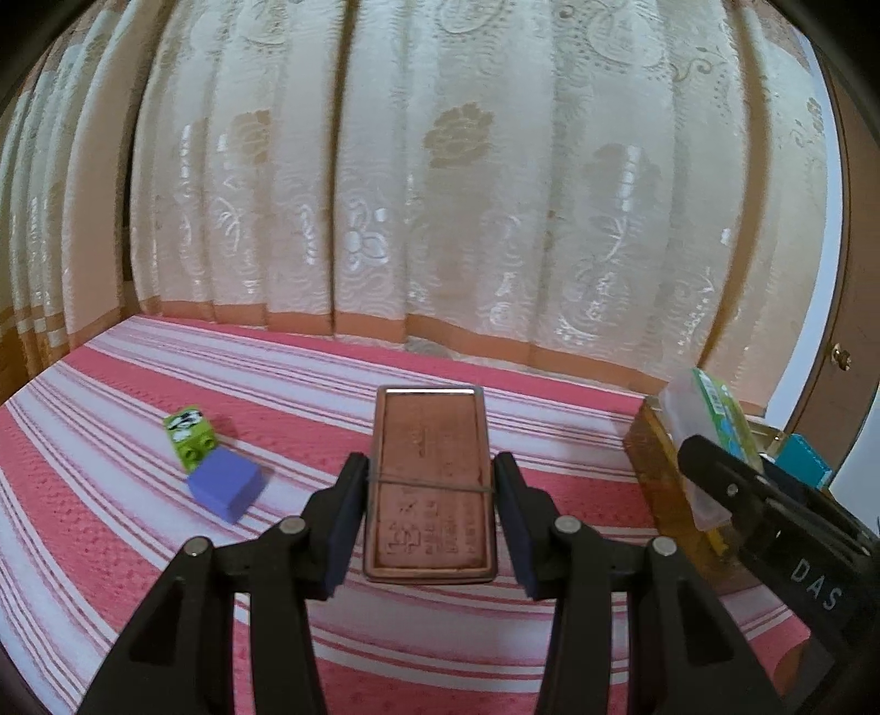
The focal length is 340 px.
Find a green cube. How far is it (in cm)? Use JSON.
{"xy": [191, 433], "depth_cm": 18.1}
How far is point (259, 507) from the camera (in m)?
0.182
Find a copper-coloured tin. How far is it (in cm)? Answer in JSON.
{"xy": [432, 505], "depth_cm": 10.3}
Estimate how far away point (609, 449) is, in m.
0.290
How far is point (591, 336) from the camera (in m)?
0.387
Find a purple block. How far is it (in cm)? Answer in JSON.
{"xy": [227, 482], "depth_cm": 16.9}
